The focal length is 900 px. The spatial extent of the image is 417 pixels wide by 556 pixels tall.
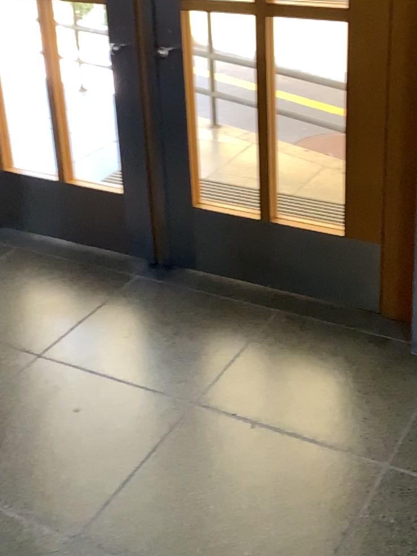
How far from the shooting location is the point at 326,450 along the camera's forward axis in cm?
294

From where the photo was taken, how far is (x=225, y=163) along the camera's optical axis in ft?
15.5

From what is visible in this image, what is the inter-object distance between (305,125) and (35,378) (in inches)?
55.0

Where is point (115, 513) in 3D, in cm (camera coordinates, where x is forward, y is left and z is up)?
(274, 27, -69)

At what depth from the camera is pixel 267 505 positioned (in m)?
2.74

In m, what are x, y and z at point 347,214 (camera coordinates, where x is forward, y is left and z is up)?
(3.50, -0.54, 0.25)

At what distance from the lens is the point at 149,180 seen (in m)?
3.92

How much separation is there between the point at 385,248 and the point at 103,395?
1192mm

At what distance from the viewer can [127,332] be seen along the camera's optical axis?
3.60m

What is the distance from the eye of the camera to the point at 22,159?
4.29m

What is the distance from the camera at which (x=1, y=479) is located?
2.89 m

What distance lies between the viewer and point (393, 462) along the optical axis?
9.41 feet

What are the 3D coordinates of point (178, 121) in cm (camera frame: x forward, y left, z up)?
(372, 13, 65)

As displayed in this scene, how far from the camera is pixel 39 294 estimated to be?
391 centimetres
